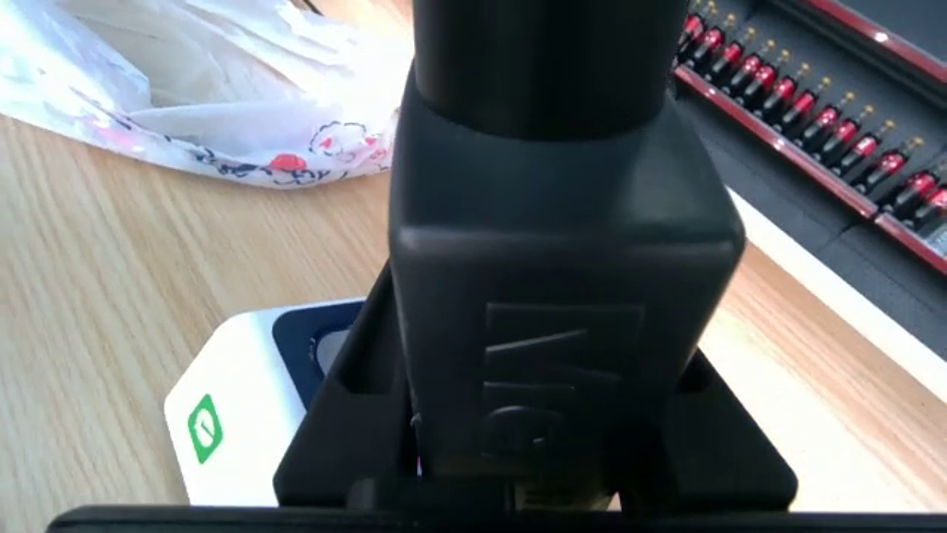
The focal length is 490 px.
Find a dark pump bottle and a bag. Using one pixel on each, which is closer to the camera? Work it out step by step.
Dark pump bottle: pixel (567, 239), depth ≈ 4.9 cm
Bag: pixel (231, 89), depth ≈ 37.7 cm
Compare the depths: 4.9 < 37.7
Closer to the camera: dark pump bottle
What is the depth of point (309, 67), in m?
0.45
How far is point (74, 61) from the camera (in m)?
0.23
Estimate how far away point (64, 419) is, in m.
0.17
